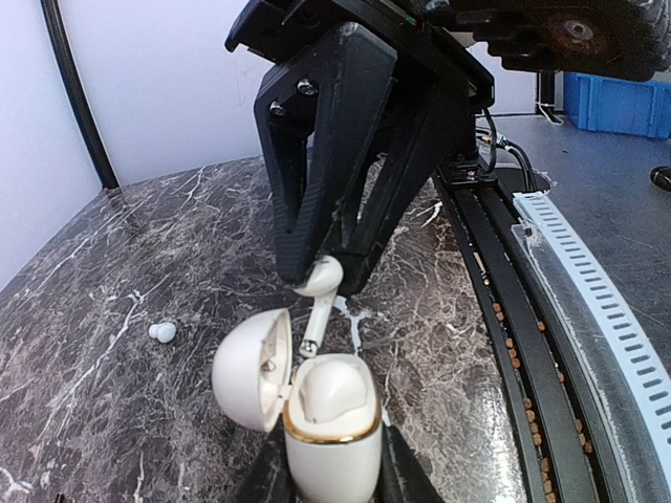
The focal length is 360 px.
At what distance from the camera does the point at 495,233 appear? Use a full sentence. The camera sees the point at 495,233 at a depth of 33.5cm.
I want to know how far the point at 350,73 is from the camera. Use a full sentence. The distance from the camera to the point at 350,73 is 9.1cm.
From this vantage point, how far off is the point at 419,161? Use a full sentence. As far as I can tell, the point at 419,161 is 11.2cm from the camera.
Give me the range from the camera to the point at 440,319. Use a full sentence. The distance between the lens and the point at 440,319 is 26.0cm.
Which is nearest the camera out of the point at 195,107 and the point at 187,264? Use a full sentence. From the camera's viewpoint, the closer of the point at 195,107 and the point at 187,264 is the point at 187,264.
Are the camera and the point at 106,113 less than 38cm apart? no
